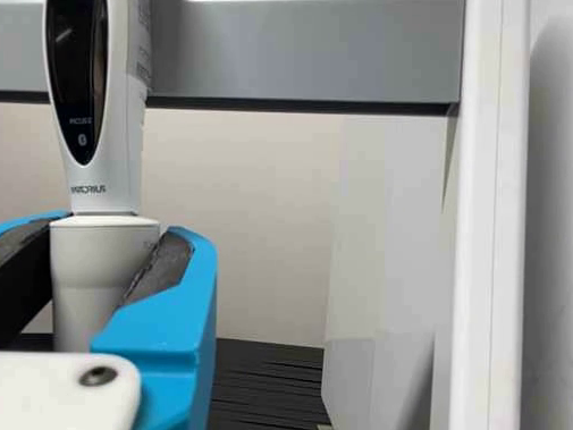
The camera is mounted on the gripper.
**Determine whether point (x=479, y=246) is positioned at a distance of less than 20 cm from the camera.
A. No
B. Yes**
B

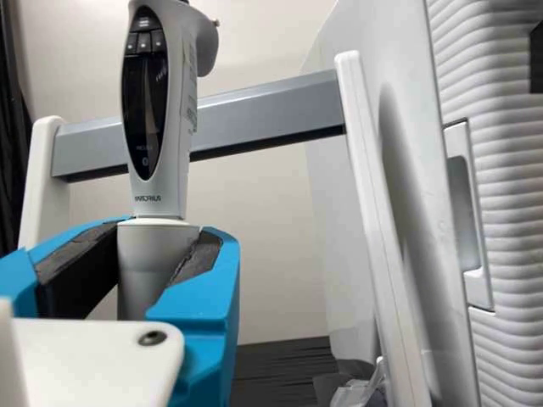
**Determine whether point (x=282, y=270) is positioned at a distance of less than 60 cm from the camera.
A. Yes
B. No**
B

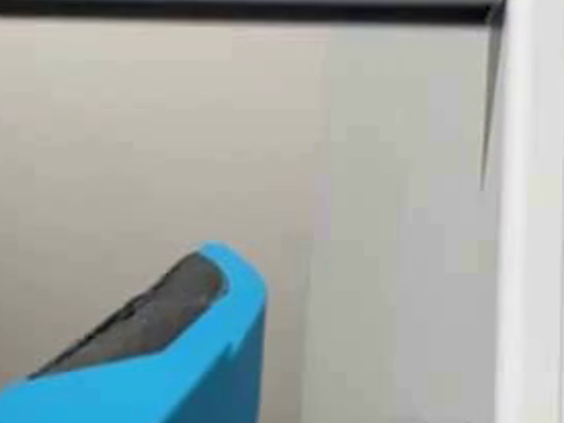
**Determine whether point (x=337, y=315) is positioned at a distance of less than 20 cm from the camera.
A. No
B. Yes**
A

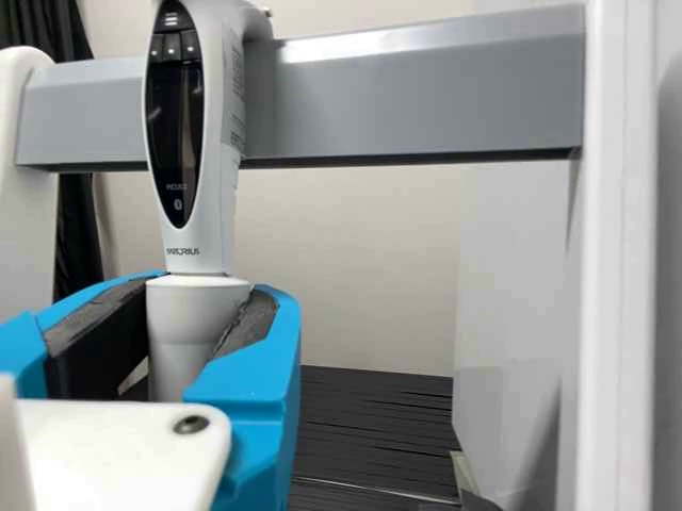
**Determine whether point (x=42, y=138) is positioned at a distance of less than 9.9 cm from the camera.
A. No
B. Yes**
A

